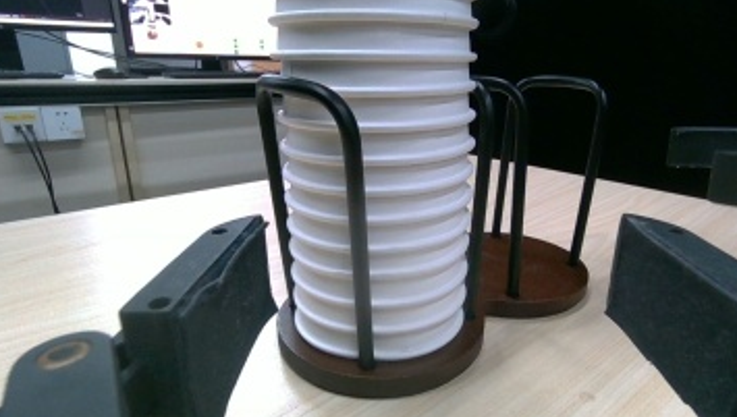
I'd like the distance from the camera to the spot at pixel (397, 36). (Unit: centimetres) 15.8
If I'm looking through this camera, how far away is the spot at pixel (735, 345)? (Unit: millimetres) 66
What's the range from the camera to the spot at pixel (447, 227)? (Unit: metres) 0.190
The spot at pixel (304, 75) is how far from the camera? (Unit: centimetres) 17.1
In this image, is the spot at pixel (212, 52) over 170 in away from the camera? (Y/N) N
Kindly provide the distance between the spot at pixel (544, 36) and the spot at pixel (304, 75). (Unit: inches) 34.5
